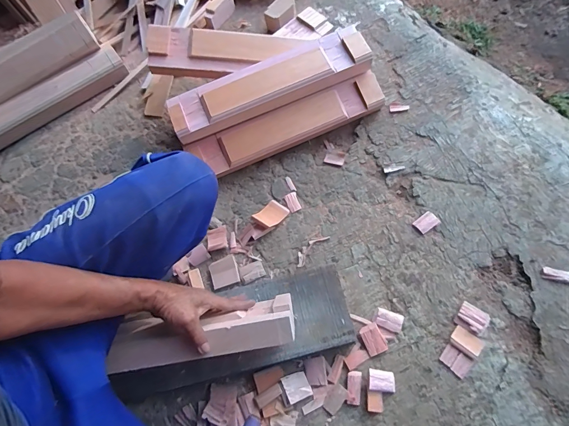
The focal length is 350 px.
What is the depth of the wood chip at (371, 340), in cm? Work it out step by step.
Edge pixels: (367, 324), (380, 354)
Real size ~ 6.2 cm
Apparent size = sqrt((380 - 367)**2 + (354 - 324)**2) = 33 px
Depth = focal length * real size / apparent size = 350 * 6.2 / 33 = 65.8 cm
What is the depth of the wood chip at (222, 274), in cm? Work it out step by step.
Edge pixels: (210, 276), (237, 267)
Real size ~ 6.3 cm
Apparent size = sqrt((237 - 210)**2 + (276 - 267)**2) = 28 px
Depth = focal length * real size / apparent size = 350 * 6.3 / 28 = 78.8 cm
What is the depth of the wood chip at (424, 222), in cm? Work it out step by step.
Edge pixels: (417, 230), (435, 215)
Real size ~ 5.1 cm
Apparent size = sqrt((435 - 417)**2 + (230 - 215)**2) = 23 px
Depth = focal length * real size / apparent size = 350 * 5.1 / 23 = 77.6 cm
